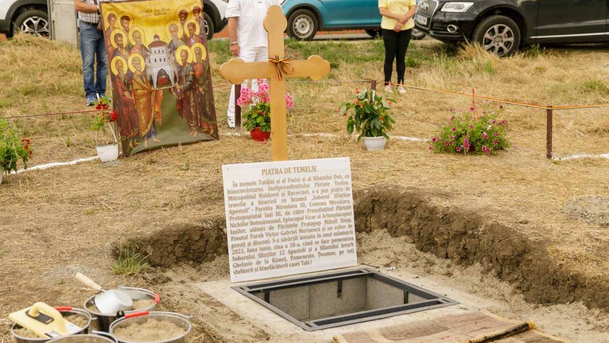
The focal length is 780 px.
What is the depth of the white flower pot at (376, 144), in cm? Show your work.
Edge pixels: (362, 141), (387, 140)
Physical span ≈ 25.2 cm
Span in the image = sqrt((387 - 362)^2 + (141 - 140)^2) = 25 px
Depth = focal length * physical span / span in the image = 780 * 25.2 / 25 = 786.2 cm
